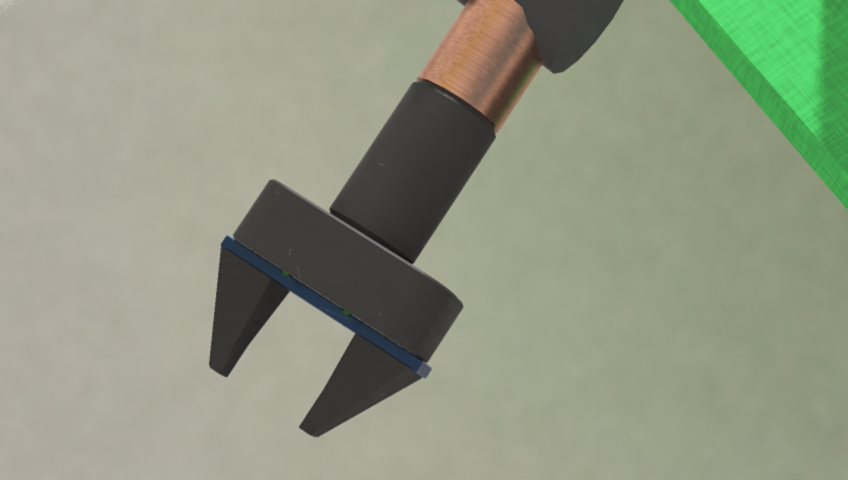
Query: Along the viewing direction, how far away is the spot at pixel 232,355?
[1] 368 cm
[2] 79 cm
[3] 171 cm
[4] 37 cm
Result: [2] 79 cm
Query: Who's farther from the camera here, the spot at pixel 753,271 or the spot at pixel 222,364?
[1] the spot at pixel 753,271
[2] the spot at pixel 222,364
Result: [1] the spot at pixel 753,271
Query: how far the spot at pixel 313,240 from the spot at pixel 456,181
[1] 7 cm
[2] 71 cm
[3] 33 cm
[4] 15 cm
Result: [1] 7 cm
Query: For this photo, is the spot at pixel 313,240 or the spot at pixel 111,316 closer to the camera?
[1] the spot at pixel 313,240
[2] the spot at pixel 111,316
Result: [1] the spot at pixel 313,240
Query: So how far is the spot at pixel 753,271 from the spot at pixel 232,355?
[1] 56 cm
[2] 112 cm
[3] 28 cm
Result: [2] 112 cm
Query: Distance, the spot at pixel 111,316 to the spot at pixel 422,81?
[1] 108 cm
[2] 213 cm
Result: [1] 108 cm
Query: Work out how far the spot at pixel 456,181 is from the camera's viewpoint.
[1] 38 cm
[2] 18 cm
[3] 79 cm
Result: [3] 79 cm
